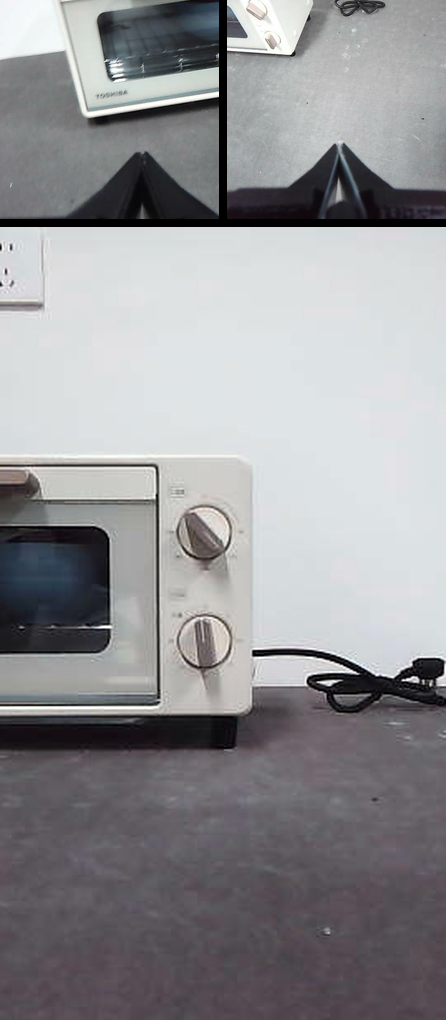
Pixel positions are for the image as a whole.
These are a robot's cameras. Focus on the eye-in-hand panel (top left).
Judging by the wrist camera, the tool tip reaches alignment with the blue bowl at x=216, y=17 by moving up.
Horizontally, the oven at x=187, y=27 is offset from the gripper to the right.
Looking down the gripper's axis, the fingertips are behind the oven at x=187, y=27 by 25 cm.
For the arm to point straight at the oven at x=187, y=27, its up/down shift in the gripper's own frame is 4 cm up.
The blue bowl at x=216, y=17 is positioned to the gripper's right.
